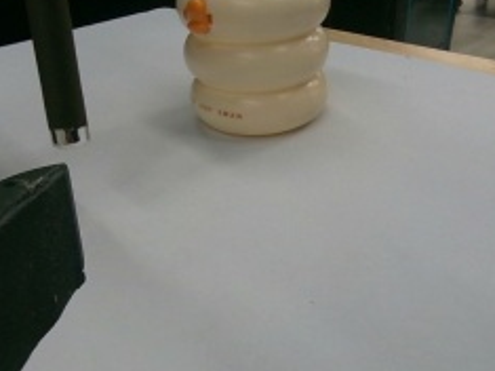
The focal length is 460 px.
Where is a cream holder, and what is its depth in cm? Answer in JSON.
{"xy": [253, 9], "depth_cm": 27.4}
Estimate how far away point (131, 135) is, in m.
0.339
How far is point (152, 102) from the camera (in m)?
0.391
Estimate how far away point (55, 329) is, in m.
0.193
